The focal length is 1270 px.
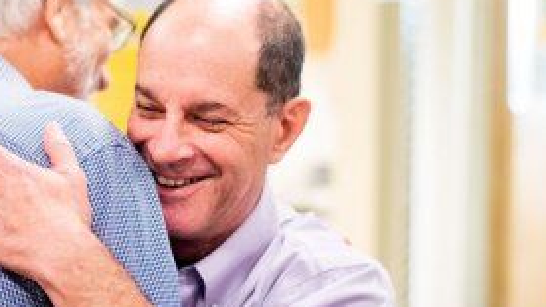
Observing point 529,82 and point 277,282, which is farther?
point 529,82

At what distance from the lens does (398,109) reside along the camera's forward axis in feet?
15.4

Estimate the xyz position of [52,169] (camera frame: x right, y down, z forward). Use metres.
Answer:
(-0.23, 0.02, 1.33)

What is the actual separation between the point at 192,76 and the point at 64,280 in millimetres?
321

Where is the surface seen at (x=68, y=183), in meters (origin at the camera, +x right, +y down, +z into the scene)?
(-0.21, 0.03, 1.31)

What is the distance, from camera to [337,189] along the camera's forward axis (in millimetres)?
4872

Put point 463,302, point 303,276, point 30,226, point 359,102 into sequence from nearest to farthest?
point 30,226 < point 303,276 < point 359,102 < point 463,302

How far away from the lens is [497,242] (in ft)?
19.1

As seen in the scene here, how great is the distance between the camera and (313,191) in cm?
490

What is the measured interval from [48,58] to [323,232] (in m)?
0.41

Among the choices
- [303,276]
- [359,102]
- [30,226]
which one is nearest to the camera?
[30,226]

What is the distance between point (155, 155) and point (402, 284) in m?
3.41

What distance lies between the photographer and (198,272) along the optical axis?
1553mm

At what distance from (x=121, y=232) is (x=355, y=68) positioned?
138 inches

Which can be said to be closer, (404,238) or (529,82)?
(404,238)

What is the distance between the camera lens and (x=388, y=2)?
4.61 meters

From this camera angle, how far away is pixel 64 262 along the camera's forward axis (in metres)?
1.27

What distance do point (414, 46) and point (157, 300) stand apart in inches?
147

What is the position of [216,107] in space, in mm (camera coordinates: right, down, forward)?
(-66, -53, 1480)

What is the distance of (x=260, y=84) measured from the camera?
59.3 inches

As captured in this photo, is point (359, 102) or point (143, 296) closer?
point (143, 296)

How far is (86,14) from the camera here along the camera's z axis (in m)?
1.60

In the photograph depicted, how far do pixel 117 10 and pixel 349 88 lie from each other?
3178 millimetres
